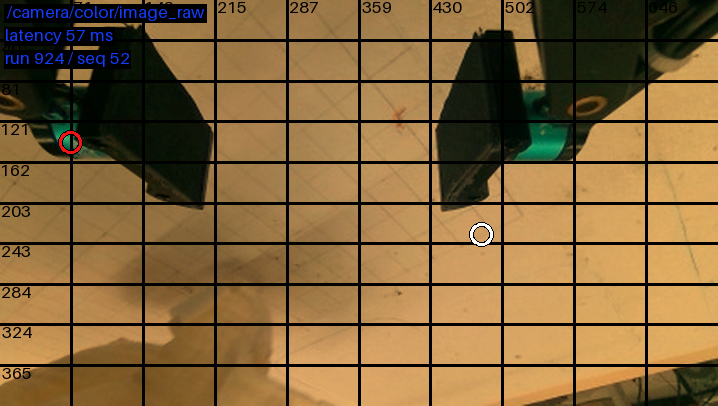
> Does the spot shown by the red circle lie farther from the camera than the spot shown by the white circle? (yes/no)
no
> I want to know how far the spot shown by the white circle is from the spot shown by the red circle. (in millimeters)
201
